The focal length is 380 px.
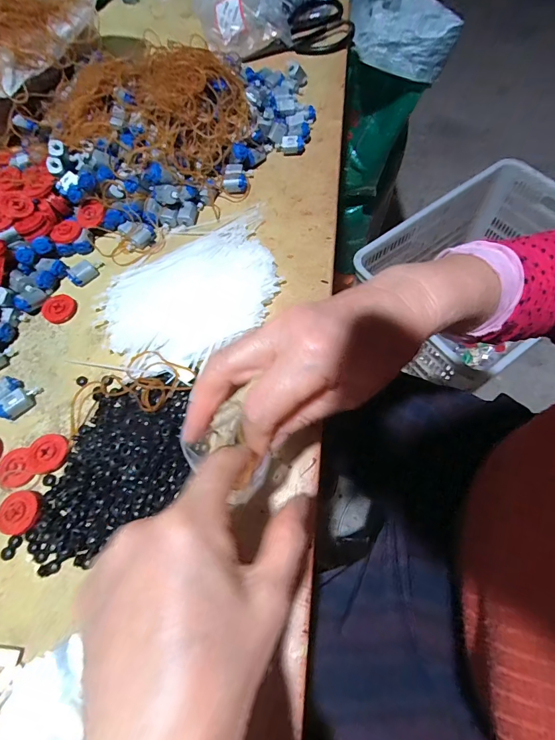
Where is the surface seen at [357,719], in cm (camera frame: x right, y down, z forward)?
(6.6, 28.7, 32.5)

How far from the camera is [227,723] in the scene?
141 mm

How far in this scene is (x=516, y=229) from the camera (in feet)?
3.659

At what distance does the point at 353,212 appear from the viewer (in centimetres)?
83.1

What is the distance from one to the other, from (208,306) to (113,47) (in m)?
0.568

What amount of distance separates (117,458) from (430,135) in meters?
1.536

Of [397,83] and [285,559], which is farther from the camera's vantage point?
[397,83]

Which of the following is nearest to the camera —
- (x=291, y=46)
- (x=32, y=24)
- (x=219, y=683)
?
(x=219, y=683)

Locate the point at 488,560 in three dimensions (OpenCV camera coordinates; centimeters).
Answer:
(15.0, 13.4, 27.2)

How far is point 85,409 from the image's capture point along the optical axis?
35.2 cm

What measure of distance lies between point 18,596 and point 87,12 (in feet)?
2.009

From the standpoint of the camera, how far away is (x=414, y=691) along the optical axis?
1.091ft

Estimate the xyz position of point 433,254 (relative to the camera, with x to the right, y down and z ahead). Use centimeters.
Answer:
(48.4, -36.0, 114.9)

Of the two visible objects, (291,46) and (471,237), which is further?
(471,237)

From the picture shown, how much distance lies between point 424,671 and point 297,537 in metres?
0.258

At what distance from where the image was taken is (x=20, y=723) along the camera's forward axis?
262 mm

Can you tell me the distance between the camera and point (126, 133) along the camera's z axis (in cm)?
41.9

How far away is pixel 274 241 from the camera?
0.413 meters

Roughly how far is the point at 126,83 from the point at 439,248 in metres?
0.956

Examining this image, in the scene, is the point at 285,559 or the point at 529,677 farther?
the point at 529,677

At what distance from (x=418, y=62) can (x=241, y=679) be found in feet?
2.469

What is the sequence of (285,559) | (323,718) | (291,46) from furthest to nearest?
1. (291,46)
2. (323,718)
3. (285,559)

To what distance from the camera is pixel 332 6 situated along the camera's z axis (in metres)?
0.550
